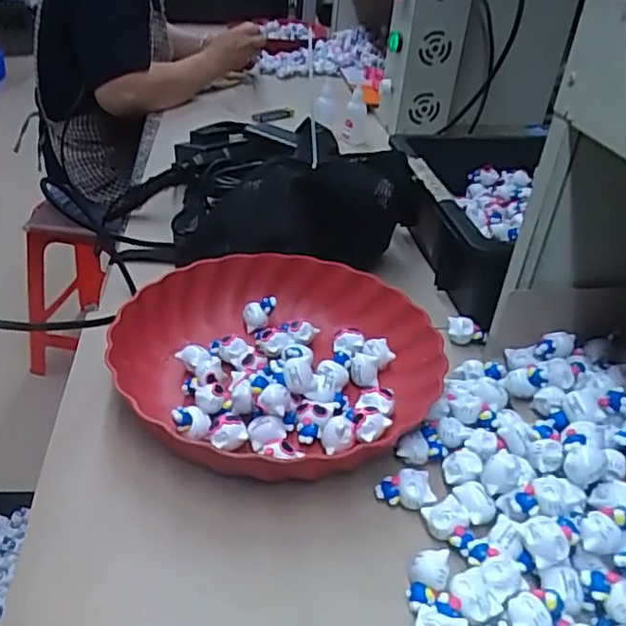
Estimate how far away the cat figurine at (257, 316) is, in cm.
54.1
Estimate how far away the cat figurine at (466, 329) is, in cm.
53.9
